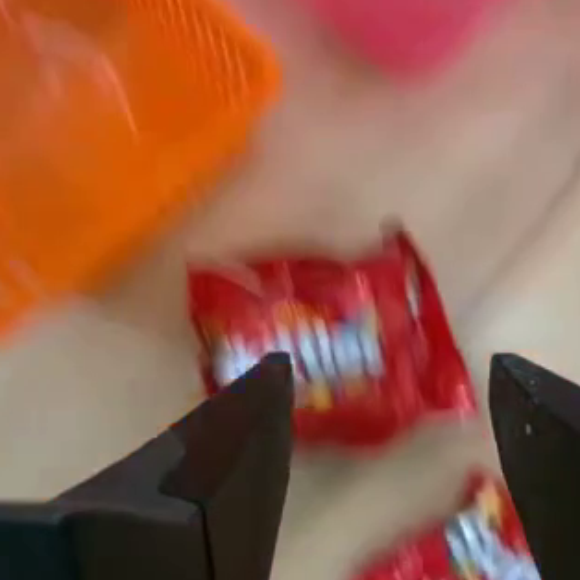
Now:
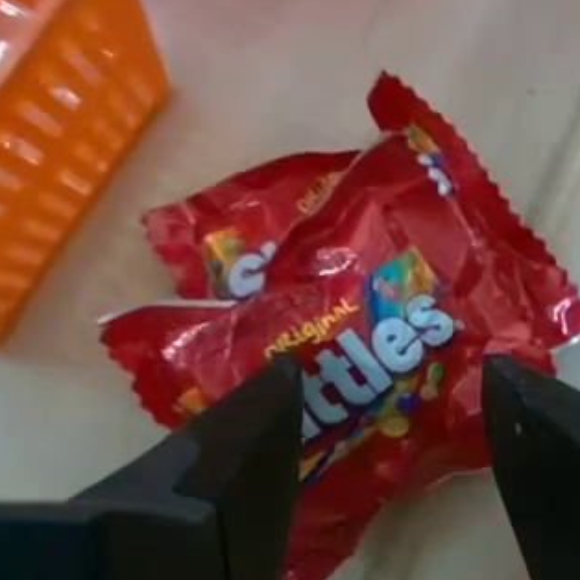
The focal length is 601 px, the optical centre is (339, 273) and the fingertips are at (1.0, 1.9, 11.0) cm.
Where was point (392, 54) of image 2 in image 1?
[409, 179]
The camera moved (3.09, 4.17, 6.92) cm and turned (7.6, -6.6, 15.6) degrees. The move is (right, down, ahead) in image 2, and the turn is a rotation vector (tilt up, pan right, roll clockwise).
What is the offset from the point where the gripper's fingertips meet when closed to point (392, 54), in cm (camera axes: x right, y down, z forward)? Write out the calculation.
In image 1: (409, 179)
Lens distortion: small
Without the rotation = (409, 179) rotated by (-7.6, 6.6, -15.6) degrees = (461, 233)
Shift in y = 233 - 54 = 179 px
Pixels from centre = 233 - 273 = -40 px
Depth = (focal length * move down - pixels from centre * move ahead) / shift = (601 * 4.17 - (-40) * 6.92) / 179 = (2506.17 - (-276.8)) / 179 = 2782.97 / 179 = 15.5 cm
Right of the camera = (x - centre x) * depth / focal length = (392 - 339) * 15.5 / 601 = 1.4 cm
Down from the camera = (y - centre y) * depth / focal length = (54 - 273) * 15.5 / 601 = -5.6 cm
Offset = (right, down, depth) - fingertips = (1.4, -5.6, 15.5) - (1.0, 1.9, 11.0) = (0.4, -7.5, 4.5) cm
Between the fingers? no
